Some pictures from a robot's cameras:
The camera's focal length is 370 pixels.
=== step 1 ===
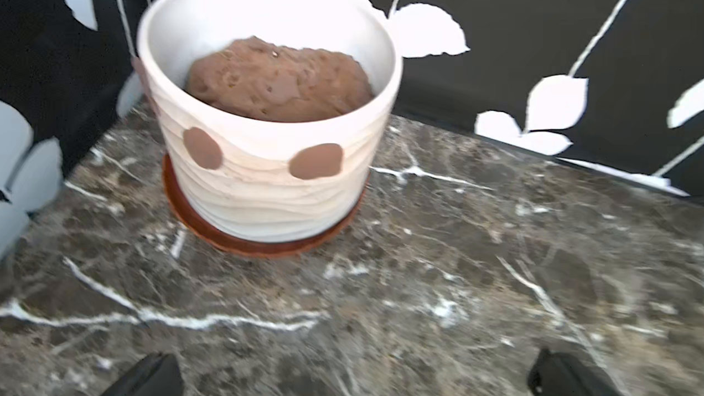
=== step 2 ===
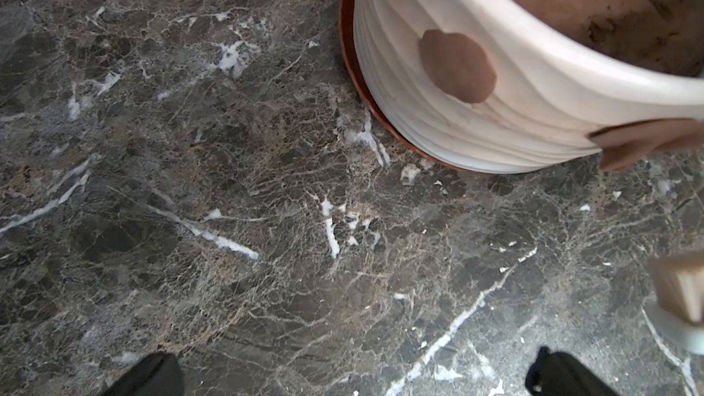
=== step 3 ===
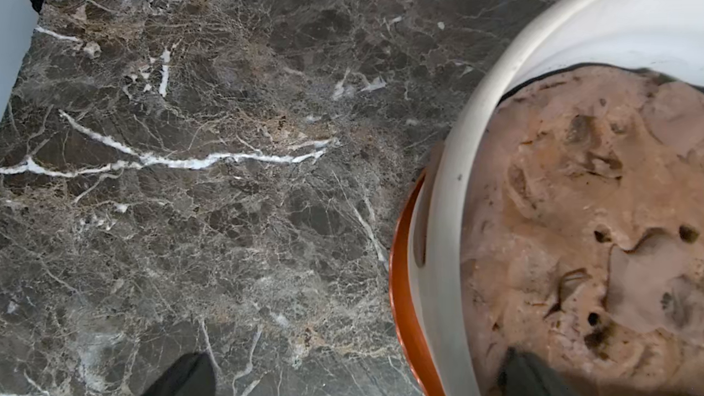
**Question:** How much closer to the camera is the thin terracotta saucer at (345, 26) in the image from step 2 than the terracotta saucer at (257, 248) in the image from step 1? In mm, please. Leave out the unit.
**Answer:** 63

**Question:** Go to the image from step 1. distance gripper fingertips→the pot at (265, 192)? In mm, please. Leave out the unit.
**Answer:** 198

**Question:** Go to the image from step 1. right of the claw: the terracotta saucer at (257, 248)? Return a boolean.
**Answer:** false

